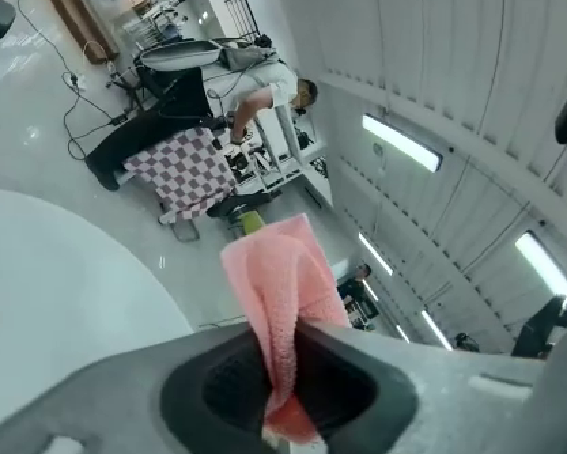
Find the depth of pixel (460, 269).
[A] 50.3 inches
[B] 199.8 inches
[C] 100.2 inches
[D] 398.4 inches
[C]

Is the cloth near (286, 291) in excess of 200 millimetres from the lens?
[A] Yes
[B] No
[B]

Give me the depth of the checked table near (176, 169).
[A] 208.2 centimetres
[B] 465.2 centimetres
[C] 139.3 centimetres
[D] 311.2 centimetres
[C]

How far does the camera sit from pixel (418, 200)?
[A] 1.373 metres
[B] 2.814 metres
[B]

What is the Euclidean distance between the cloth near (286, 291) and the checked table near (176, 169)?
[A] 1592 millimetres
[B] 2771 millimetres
[A]

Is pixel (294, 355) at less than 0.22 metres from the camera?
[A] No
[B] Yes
[B]

